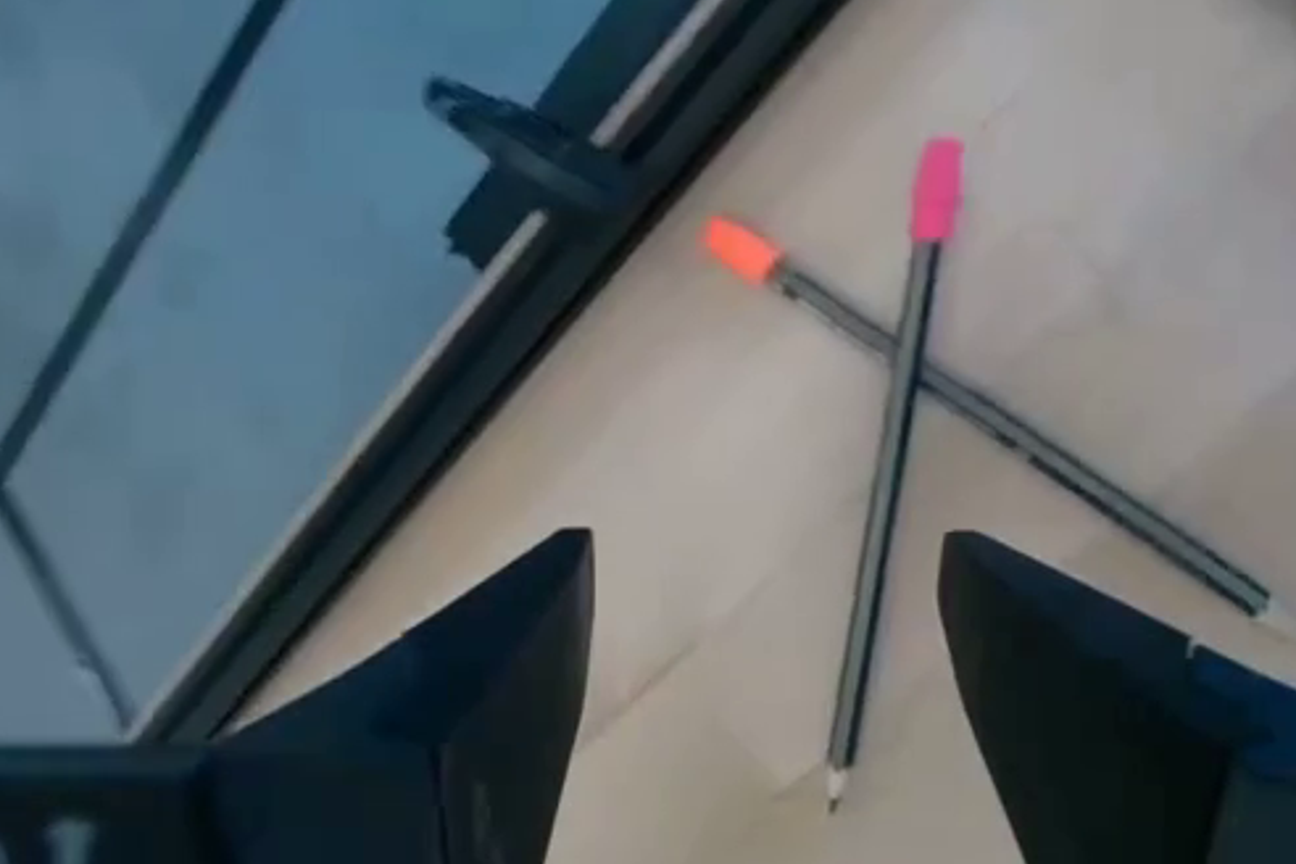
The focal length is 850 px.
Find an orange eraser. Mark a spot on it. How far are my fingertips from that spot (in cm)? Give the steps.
Where the fingertips would meet: at (777, 558), depth: about 10.9 cm
Orange eraser: at (744, 248), depth: about 24.1 cm
Forward = object depth - fingertip depth = 24.1 - 10.9 = 13.2 cm
Right of the fingertips: about 0.3 cm
Down from the fingertips: about -6.5 cm
Straight-line distance = sqrt(forward^2 + right^2 + down^2) = sqrt(13.2^2 + 0.3^2 + (-6.5)^2) = 14.7 cm
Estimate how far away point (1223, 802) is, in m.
0.06
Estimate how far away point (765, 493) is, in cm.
24.6
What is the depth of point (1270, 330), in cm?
19.4
